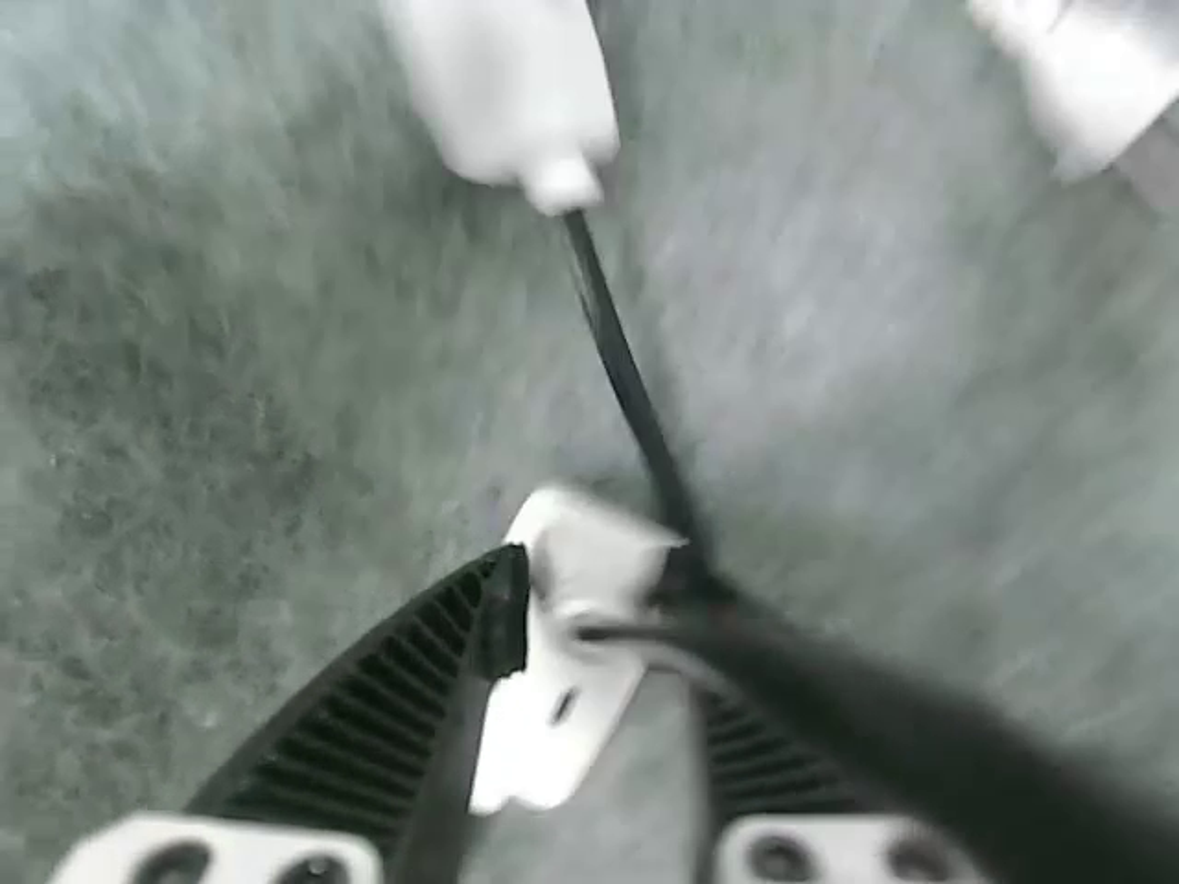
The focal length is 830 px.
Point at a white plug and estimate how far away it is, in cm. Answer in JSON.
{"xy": [509, 83], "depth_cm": 14.6}
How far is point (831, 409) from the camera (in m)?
0.15
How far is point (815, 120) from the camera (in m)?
0.15
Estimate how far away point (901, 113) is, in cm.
15.1
